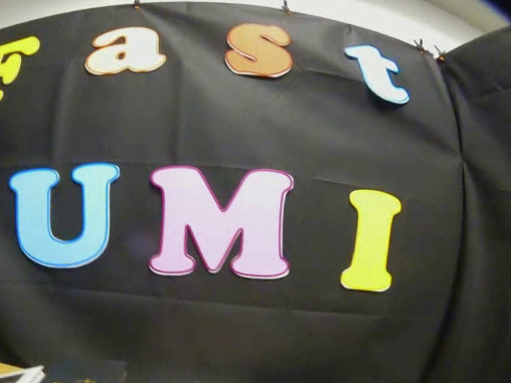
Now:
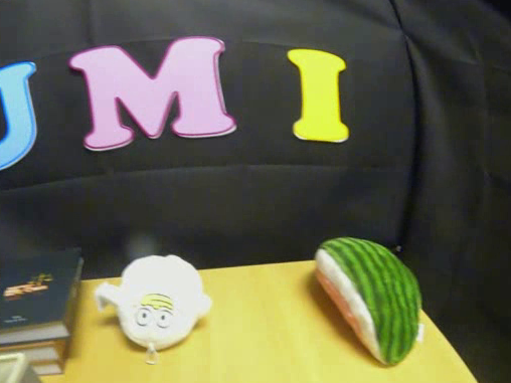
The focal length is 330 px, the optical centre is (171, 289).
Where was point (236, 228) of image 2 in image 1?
[270, 363]
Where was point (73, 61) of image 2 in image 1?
[155, 176]
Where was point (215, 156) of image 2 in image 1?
[264, 297]
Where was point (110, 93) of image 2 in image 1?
[181, 219]
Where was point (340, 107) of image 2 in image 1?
[388, 253]
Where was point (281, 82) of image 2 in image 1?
[338, 223]
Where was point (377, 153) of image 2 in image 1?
[414, 301]
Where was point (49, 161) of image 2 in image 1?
[114, 272]
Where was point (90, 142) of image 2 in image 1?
[155, 264]
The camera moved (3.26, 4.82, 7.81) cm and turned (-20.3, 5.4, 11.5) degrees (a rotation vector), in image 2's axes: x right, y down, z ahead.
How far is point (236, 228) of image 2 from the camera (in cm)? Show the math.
Same point in image 1: (270, 363)
Lens distortion: too large to triangulate
Depth by eye ≈ 83.7 cm
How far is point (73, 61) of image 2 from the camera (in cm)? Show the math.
Same point in image 1: (155, 176)
Lens distortion: too large to triangulate
Depth by eye ≈ 56.4 cm
